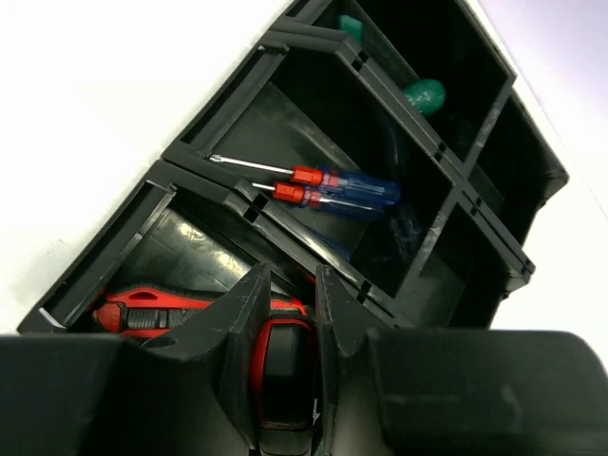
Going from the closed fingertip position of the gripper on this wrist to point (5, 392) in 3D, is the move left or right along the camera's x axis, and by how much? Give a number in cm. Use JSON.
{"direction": "left", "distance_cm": 2.0}

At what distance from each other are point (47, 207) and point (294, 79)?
181 millimetres

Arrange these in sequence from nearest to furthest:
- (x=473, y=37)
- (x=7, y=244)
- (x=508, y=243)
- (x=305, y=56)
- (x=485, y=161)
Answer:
(x=7, y=244), (x=305, y=56), (x=473, y=37), (x=508, y=243), (x=485, y=161)

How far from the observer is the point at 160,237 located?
0.24m

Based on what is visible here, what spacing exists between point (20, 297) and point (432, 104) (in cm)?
33.7

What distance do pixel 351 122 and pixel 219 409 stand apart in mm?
244

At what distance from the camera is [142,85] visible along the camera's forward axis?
24.2 cm

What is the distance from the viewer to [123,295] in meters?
0.22

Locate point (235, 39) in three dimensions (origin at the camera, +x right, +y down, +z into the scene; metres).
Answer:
(-0.053, -0.144, 0.273)

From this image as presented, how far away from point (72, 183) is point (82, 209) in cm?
1.6

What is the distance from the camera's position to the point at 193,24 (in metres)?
0.26

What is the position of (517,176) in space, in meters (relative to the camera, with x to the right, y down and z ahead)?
(0.228, -0.061, 0.398)

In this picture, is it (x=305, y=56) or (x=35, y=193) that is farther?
(x=305, y=56)

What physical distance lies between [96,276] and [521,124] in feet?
1.20

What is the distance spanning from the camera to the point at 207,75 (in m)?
0.26

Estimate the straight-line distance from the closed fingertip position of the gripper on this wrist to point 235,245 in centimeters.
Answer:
12.7

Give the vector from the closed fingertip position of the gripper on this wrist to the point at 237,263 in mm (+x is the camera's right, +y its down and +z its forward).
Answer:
(-44, 6, 121)

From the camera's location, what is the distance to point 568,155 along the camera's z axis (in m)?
0.52

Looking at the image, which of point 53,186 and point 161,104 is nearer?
point 53,186

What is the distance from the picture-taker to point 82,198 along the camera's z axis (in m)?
0.23

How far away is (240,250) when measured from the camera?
0.27m

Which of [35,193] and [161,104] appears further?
[161,104]

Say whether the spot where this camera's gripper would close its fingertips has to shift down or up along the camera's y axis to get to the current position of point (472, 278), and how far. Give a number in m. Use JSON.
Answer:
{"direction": "down", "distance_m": 0.032}

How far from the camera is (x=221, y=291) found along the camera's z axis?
266 mm

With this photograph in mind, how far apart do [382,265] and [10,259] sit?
236 mm

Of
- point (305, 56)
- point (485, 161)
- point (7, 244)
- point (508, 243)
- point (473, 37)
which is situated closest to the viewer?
point (7, 244)

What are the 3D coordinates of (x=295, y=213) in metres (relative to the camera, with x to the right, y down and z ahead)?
(-0.009, -0.016, 0.296)
